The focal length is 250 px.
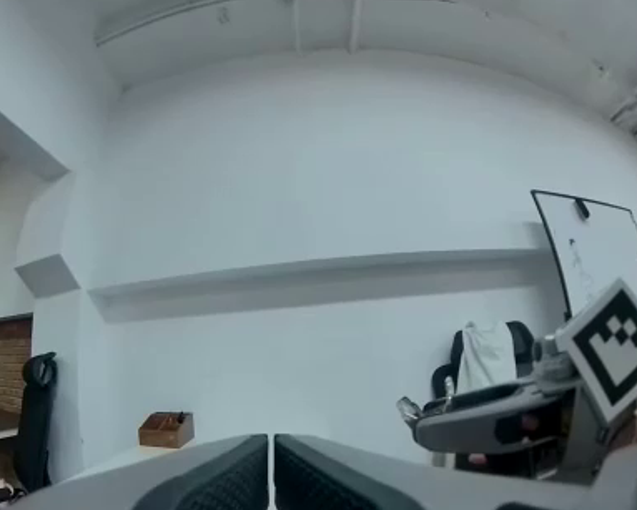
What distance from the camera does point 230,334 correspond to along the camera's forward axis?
1032 millimetres

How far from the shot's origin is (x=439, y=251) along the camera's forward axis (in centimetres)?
108.6

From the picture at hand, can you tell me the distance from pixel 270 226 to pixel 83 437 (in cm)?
128.8

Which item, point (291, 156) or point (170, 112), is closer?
point (291, 156)

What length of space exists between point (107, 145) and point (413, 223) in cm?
182.9

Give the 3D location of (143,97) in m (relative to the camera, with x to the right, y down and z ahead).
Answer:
(-1.156, -1.200, 1.429)

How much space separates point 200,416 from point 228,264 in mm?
699

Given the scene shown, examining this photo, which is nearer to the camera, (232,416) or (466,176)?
(232,416)

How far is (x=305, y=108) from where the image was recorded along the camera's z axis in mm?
1342

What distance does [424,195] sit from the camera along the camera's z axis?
3.822ft

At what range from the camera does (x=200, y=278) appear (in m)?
1.028

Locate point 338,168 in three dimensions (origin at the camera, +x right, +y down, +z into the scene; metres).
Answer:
(0.098, -0.402, 1.188)

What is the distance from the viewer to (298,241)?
1037mm

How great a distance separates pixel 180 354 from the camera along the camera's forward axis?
0.973 meters

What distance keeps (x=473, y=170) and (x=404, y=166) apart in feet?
1.272

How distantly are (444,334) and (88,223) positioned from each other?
6.134ft

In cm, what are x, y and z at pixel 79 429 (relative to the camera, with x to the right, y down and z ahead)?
(-102.7, 73.3, 60.5)

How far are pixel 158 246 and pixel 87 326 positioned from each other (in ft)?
1.792

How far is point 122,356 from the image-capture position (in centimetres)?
93.4

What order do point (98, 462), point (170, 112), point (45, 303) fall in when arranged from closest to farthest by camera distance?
point (98, 462), point (45, 303), point (170, 112)

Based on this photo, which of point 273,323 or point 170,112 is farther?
point 170,112

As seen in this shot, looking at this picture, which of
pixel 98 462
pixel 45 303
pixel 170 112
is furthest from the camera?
pixel 170 112

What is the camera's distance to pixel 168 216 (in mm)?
1055
